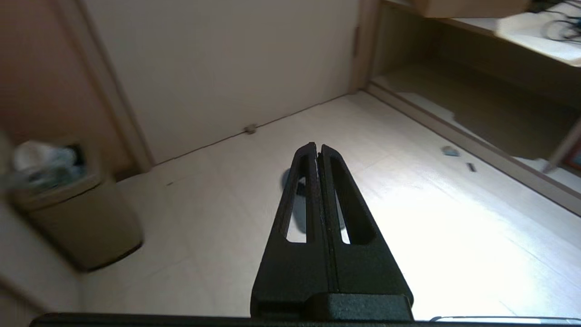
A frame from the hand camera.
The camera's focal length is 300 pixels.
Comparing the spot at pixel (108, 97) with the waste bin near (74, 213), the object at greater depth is the spot at pixel (108, 97).
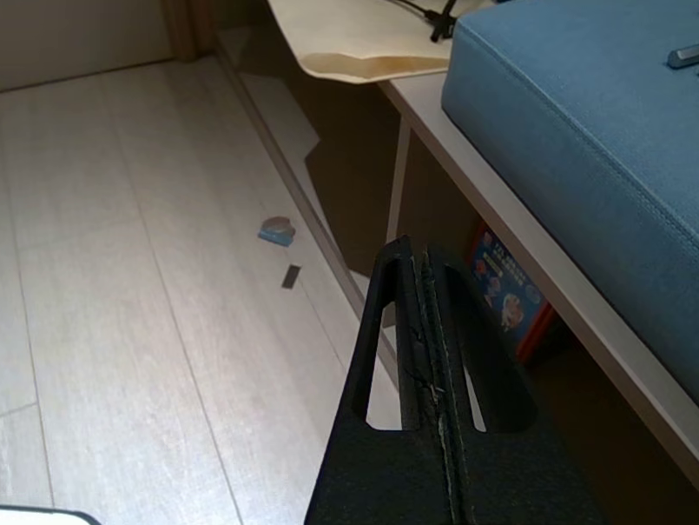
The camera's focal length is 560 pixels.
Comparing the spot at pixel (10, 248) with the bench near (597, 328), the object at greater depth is the spot at pixel (10, 248).
